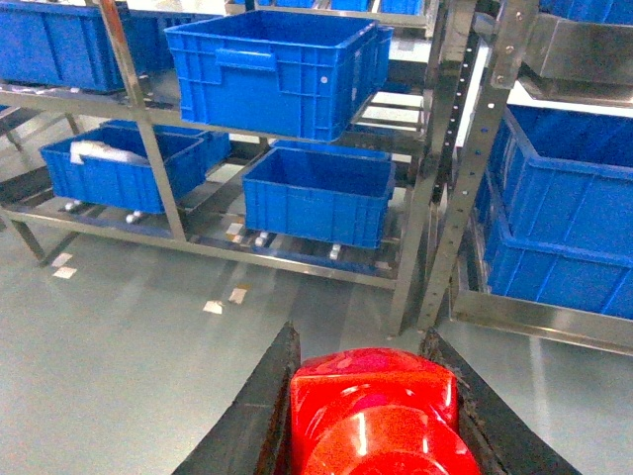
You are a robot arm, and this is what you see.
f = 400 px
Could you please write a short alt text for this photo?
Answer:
A gripper holds a shiny red object above a grey floor, facing metal shelves with blue bins.
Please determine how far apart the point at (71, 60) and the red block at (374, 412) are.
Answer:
approximately 115.2 cm
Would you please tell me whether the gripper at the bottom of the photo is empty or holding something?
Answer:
The gripper is holding a red object between its dark fingers.
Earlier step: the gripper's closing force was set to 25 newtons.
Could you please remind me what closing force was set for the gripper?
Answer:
25 newtons
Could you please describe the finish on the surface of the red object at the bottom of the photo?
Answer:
Smooth and glossy, with bright reflections
